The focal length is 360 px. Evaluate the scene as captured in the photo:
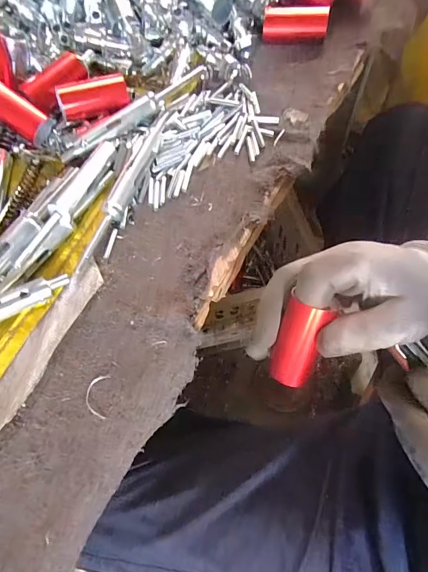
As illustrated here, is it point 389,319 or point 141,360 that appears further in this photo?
point 141,360

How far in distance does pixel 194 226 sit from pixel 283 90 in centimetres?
17.4

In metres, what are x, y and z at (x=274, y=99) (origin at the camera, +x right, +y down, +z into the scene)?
(0.058, -0.178, 0.362)

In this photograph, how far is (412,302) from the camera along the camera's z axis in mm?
223

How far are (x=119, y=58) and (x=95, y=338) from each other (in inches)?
11.95

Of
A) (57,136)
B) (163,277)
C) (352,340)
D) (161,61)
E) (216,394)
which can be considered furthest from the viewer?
(216,394)

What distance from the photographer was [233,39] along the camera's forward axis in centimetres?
38.9

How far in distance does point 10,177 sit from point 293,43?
312 mm

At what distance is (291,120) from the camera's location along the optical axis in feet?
1.137

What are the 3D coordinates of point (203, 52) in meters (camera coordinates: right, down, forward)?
(-0.012, -0.240, 0.386)

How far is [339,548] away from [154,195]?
13.77 inches

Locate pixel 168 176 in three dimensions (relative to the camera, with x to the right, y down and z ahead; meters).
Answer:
(-0.041, -0.097, 0.330)

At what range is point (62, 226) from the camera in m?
0.297

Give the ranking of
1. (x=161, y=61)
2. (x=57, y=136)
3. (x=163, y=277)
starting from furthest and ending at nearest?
(x=161, y=61) → (x=57, y=136) → (x=163, y=277)

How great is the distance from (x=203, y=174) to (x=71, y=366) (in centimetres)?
19.7

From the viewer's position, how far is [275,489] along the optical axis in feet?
1.114

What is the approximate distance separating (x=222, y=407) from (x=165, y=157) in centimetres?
60.3

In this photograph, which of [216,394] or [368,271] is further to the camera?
[216,394]

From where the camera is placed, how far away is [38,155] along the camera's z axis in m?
0.341

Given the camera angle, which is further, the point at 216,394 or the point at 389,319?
the point at 216,394

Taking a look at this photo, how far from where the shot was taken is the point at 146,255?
0.296m

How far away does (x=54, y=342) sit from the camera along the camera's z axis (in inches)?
10.35

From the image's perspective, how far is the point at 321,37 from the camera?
1.247ft
